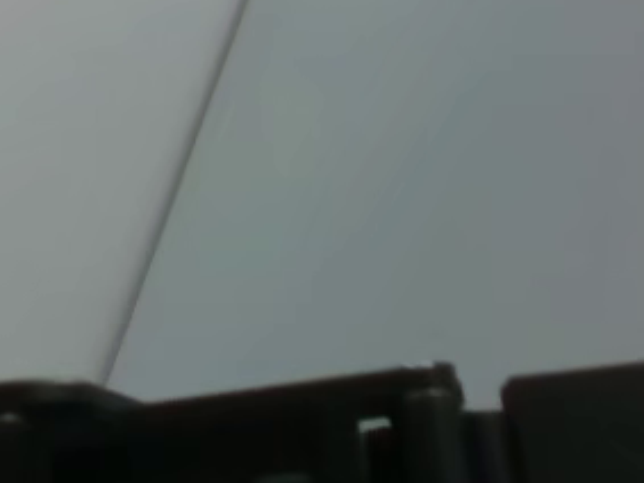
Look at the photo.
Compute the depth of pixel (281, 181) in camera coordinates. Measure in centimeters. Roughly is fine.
78
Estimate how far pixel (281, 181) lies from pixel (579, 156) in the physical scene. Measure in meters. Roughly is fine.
0.20
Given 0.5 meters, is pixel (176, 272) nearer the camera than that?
Nope
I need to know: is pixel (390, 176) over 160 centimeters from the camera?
Nope
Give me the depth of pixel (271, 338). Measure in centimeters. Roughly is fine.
73
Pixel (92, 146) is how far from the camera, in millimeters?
813
